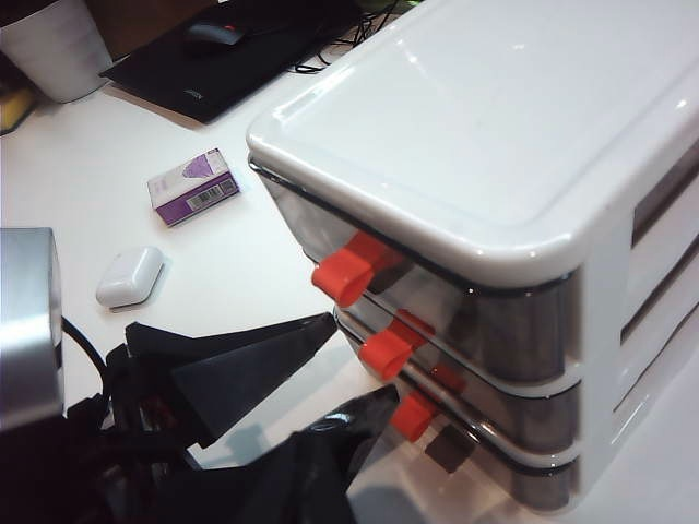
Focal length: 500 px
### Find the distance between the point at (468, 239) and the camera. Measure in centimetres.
About 11.3 cm.

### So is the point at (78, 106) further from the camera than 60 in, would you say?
No.

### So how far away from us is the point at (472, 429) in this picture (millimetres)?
About 196 mm.

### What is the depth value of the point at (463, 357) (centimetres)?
About 15.3 cm.

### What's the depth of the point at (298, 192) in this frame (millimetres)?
About 164 mm.

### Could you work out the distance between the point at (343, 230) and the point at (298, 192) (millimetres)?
About 20 mm.

